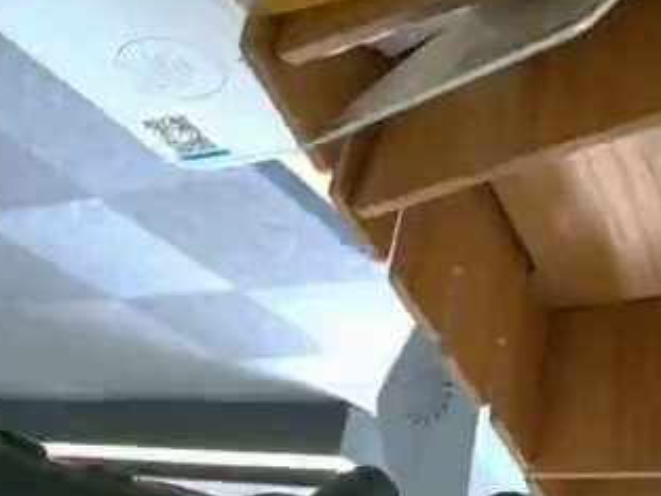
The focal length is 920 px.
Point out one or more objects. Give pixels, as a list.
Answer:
- card (505, 28)

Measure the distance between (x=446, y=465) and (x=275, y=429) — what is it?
1.822 m

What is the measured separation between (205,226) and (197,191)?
150mm

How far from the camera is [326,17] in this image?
18.9cm

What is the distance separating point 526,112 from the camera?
18.2 cm

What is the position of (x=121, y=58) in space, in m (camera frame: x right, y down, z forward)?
(-0.058, -0.054, 0.280)

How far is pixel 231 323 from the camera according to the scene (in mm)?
2584

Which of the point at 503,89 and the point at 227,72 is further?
the point at 227,72

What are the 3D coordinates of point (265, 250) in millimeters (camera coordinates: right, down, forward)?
(-140, 8, 2161)

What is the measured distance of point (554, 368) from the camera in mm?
256

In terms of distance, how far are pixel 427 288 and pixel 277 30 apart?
2.75 inches

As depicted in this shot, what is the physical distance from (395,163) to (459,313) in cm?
4.7

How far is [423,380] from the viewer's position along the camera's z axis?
1400 millimetres

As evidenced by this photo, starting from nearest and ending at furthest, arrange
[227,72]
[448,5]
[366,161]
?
1. [448,5]
2. [366,161]
3. [227,72]

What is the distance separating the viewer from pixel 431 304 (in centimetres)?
22.4

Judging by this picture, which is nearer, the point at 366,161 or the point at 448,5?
the point at 448,5

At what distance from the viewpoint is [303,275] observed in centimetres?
224.4

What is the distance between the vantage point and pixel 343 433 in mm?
2978
